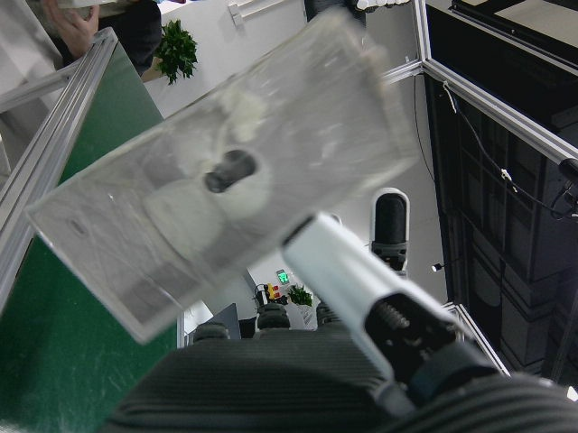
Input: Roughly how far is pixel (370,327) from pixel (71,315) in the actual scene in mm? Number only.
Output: 341
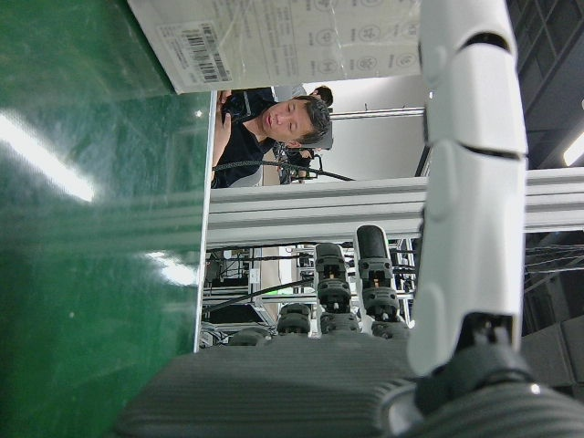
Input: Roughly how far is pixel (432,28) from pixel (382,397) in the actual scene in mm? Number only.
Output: 70
